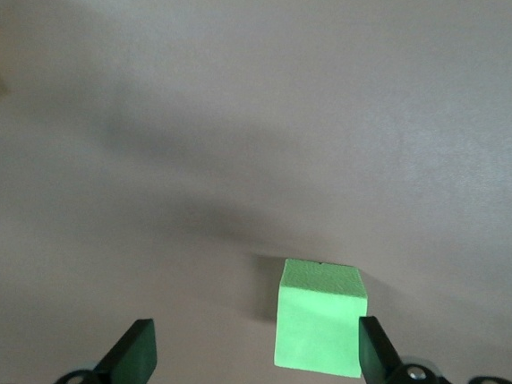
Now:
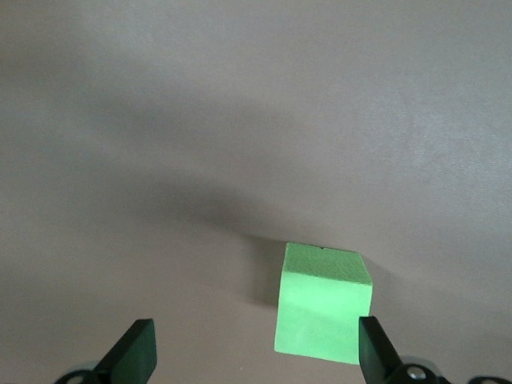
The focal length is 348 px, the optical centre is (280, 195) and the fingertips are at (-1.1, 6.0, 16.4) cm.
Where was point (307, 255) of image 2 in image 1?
[305, 270]
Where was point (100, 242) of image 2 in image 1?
[106, 260]
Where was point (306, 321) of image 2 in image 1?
[305, 334]
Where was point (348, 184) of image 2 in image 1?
[343, 201]
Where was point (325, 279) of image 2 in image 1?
[321, 293]
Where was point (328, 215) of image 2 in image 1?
[325, 231]
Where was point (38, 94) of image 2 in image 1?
[49, 123]
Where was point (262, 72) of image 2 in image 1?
[257, 96]
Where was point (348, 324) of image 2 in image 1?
[346, 336]
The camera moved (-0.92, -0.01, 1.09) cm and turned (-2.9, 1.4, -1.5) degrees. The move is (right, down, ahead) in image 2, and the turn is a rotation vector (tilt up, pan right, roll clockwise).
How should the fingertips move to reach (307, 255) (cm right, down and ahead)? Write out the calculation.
Match in image 1: (305, 270)
Lens distortion: small, but there's too little parallax to triangulate reliably
Depth ≈ 25.9 cm
Right of the camera = (x − centre x) × depth ÷ focal length = (307 − 280) × 25.9 ÷ 348 = 2.0 cm
Down from the camera = (y − centre y) × depth ÷ focal length = (255 − 195) × 25.9 ÷ 348 = 4.5 cm
Offset = (right, down, depth) − fingertips = (2.0, 4.5, 25.9) − (-1.1, 6.0, 16.4) = (3.1, -1.5, 9.5) cm
Between the fingers? no
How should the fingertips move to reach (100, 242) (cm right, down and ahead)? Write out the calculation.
Match in image 1: (106, 260)
Lens distortion: small
With the camera's turn undone = (106, 260) rotated by (2.9, -1.4, 1.5) degrees = (95, 238)
Shift in x = 95 − 100 = -5 px, too small to triangulate
Depth ≈ 29.4 cm
Right of the camera = (x − centre x) × depth ÷ focal length = (100 − 280) × 29.4 ÷ 348 = -15.2 cm
Down from the camera = (y − centre y) × depth ÷ focal length = (242 − 195) × 29.4 ÷ 348 = 4.0 cm
Offset = (right, down, depth) − fingertips = (-15.2, 4.0, 29.4) − (-1.1, 6.0, 16.4) = (-14.1, -2.0, 13.0) cm
Between the fingers? no
